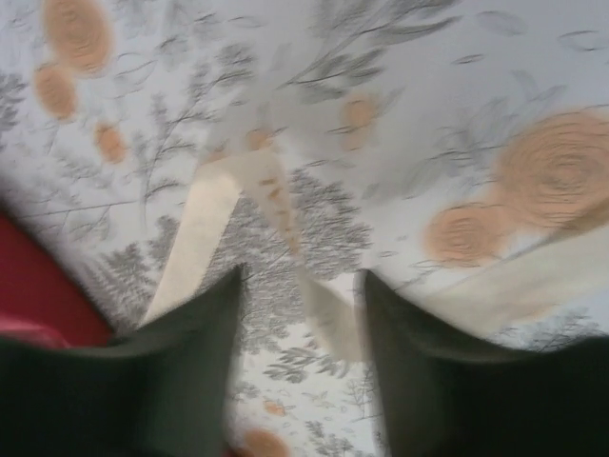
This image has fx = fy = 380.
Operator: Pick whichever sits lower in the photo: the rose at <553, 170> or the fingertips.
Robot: the fingertips
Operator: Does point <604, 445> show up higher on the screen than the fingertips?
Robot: no
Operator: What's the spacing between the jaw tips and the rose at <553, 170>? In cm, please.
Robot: 10.1 centimetres
